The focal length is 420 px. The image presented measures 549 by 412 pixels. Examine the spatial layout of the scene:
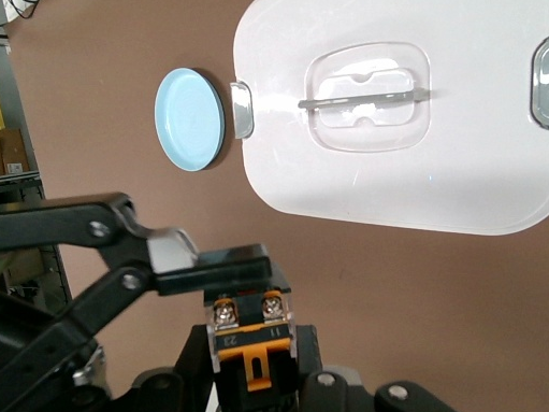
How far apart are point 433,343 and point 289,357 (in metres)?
0.499

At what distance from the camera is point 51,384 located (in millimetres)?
141

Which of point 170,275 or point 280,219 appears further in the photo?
point 280,219

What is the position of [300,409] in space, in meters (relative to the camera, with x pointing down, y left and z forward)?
(0.049, -0.006, 0.102)

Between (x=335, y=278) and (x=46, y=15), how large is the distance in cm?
98.7

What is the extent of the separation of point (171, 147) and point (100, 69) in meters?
0.307

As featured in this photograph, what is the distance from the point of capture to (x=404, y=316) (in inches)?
22.78

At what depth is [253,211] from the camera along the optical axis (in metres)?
0.725

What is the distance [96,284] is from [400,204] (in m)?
0.302

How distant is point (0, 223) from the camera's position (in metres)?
0.133

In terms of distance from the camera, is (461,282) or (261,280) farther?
(461,282)

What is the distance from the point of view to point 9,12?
118.1cm

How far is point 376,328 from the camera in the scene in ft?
2.016

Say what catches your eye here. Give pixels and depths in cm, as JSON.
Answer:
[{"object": "orange switch", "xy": [249, 351], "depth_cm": 12.6}]

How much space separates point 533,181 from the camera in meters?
0.307

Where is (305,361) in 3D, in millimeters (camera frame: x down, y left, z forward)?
(48, -10, 130)

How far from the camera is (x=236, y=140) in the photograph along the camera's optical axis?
0.712 meters

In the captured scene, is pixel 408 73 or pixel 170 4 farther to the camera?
pixel 170 4
